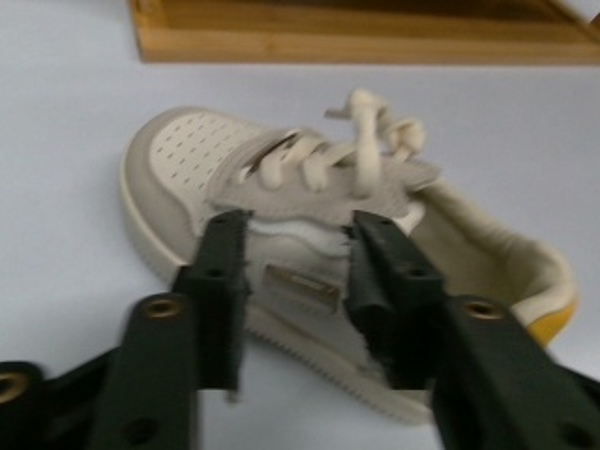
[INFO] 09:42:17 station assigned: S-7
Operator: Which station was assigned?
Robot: S-7
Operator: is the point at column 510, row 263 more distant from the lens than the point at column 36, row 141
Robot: No.
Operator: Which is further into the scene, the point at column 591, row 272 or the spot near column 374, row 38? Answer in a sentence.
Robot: Between the point at column 591, row 272 and the spot near column 374, row 38, the greater distance from the camera belongs to the spot near column 374, row 38.
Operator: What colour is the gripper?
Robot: black
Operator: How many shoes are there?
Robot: one
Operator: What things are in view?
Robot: A shoe with laces, a black gripper and part of a wooden object on a pale surface.
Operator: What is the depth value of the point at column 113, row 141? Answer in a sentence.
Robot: The distance between the camera and the point at column 113, row 141 comes out to 189 mm.
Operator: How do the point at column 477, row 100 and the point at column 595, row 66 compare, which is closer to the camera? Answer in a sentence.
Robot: In the depth comparison of the point at column 477, row 100 and the point at column 595, row 66, the closer one is the point at column 477, row 100.
